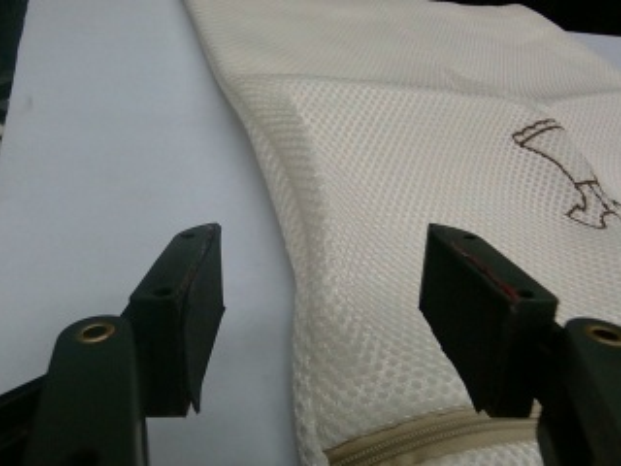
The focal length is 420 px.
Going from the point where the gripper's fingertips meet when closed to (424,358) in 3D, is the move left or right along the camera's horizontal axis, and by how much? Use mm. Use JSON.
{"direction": "right", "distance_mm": 37}

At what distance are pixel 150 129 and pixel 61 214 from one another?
0.066 metres

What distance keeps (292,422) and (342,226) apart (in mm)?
88

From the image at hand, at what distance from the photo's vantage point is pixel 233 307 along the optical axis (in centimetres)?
15.3

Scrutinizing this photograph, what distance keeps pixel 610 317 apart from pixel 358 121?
143 mm

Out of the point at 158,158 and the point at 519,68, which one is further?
the point at 519,68

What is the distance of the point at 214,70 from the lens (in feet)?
0.818

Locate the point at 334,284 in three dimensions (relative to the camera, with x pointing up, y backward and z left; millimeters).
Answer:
(-20, -163, -9)

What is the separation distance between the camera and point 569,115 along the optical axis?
287 millimetres

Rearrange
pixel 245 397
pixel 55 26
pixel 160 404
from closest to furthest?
1. pixel 160 404
2. pixel 245 397
3. pixel 55 26

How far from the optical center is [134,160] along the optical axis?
7.47 inches

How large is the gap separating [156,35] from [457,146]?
0.655 feet

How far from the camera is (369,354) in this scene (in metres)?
0.147

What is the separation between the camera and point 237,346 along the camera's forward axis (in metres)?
0.143

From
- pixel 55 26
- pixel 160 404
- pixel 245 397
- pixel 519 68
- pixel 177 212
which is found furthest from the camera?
pixel 519 68

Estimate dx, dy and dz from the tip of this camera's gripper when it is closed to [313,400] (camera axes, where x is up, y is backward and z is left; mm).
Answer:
(-45, -18, 1)

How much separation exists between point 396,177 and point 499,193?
0.196 feet

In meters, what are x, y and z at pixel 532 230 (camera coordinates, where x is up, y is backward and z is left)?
(0.001, -0.219, -0.111)

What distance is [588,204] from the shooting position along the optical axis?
0.235 metres

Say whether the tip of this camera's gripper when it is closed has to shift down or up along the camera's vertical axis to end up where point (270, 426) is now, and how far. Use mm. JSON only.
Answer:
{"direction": "down", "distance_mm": 52}

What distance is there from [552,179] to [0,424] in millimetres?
263

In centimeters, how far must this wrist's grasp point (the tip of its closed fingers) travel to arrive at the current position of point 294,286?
5.4

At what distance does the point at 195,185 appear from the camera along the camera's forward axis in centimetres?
18.8

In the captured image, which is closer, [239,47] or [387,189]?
[387,189]

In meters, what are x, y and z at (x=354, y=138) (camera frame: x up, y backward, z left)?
(0.048, -0.217, -0.022)

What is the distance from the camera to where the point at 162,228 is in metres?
0.168
